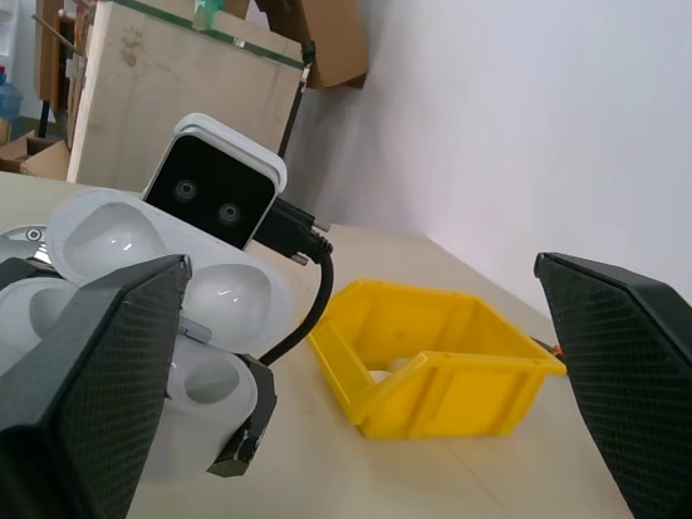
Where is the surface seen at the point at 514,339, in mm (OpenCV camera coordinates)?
(162, 78, 481)

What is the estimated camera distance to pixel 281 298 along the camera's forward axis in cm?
12.4

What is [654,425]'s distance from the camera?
0.225ft

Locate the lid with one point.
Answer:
(121, 239)

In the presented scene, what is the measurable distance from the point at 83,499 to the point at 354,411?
1.081 feet

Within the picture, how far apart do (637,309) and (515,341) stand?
0.431 meters

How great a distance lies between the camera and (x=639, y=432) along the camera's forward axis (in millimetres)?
71

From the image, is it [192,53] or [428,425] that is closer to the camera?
[428,425]

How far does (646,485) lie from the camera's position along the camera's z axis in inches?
2.75

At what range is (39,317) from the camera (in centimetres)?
10.6

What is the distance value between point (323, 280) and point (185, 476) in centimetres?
11.3

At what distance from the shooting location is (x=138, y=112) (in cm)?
93.7

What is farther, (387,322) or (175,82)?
(175,82)

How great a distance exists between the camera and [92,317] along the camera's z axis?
68 mm

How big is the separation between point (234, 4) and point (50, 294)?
1.005 metres

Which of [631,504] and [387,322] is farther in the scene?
[387,322]

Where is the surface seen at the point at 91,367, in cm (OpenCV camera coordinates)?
(-3.2, 1.4, 6.2)

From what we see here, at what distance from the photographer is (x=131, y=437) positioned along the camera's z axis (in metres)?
0.076
